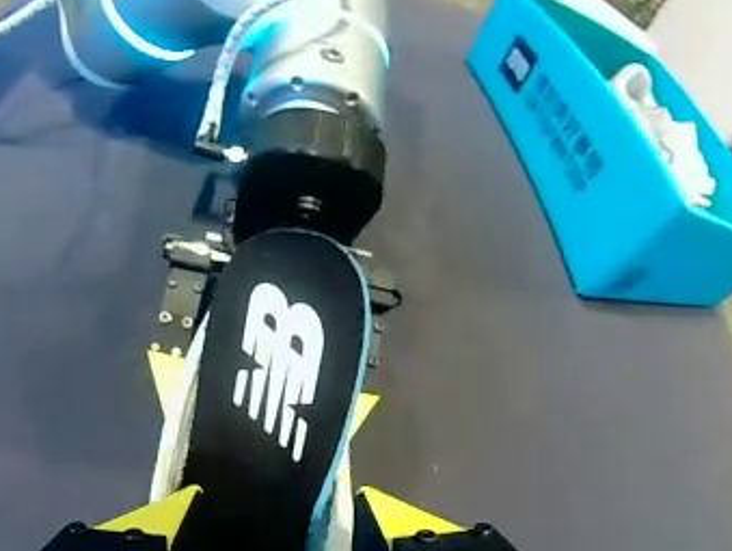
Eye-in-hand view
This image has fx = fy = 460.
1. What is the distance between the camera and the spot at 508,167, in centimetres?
approximately 45.8 cm
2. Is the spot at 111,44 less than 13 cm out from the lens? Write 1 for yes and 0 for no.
0
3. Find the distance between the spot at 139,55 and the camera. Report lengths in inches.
approximately 10.6 in
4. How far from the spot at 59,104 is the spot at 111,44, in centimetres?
approximately 12.8 cm
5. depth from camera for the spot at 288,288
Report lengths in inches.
approximately 6.3 in
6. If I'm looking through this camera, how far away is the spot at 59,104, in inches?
approximately 13.1 in
